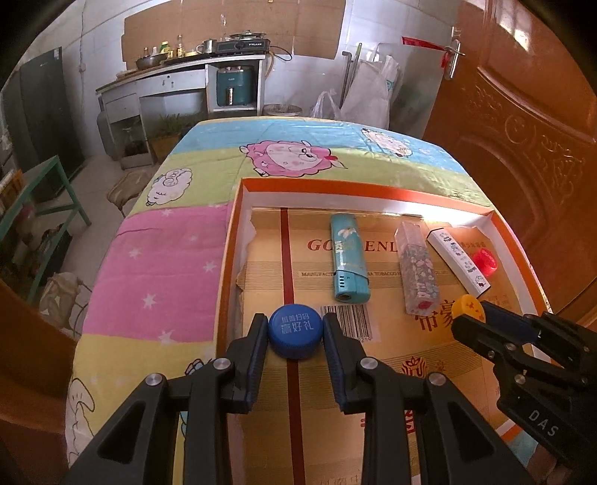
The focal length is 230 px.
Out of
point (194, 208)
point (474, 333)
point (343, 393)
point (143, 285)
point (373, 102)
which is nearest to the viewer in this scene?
point (343, 393)

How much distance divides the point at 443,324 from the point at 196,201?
0.239 m

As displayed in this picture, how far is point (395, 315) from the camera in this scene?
143 mm

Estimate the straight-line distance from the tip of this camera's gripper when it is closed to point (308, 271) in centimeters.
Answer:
4.1

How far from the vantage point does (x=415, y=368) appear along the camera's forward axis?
122 millimetres

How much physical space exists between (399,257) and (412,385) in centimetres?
12.5

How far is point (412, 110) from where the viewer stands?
104.1 cm

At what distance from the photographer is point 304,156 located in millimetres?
272

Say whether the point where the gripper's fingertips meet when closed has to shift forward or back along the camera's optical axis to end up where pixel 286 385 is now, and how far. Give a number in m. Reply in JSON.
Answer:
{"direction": "back", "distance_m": 0.018}

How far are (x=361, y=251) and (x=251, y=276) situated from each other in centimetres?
7.9

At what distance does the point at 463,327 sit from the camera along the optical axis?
0.114 meters

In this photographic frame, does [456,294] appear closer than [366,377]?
No

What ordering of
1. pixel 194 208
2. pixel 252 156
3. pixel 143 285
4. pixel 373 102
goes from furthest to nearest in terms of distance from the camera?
pixel 373 102, pixel 252 156, pixel 194 208, pixel 143 285

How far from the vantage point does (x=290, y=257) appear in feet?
0.549

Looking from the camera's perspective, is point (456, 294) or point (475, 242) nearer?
point (456, 294)

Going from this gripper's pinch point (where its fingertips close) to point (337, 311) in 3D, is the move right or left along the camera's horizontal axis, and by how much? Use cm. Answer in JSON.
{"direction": "right", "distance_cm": 2.6}

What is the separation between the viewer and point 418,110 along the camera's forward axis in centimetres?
100.7

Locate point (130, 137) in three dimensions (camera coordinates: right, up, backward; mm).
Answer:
(-1259, 932, -1203)

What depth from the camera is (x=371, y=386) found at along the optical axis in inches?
2.64

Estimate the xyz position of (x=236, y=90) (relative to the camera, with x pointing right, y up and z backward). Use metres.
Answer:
(-0.381, 1.089, -1.129)

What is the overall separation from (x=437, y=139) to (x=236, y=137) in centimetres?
79.7

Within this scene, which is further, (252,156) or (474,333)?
(252,156)

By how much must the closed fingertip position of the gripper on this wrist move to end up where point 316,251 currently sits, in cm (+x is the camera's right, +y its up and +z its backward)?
(1.5, 4.2, -4.2)

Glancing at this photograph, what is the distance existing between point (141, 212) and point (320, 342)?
205mm

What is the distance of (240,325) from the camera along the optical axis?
0.428 feet

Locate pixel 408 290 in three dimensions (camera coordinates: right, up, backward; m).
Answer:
(0.078, -0.021, -0.146)

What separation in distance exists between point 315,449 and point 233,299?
10.2cm
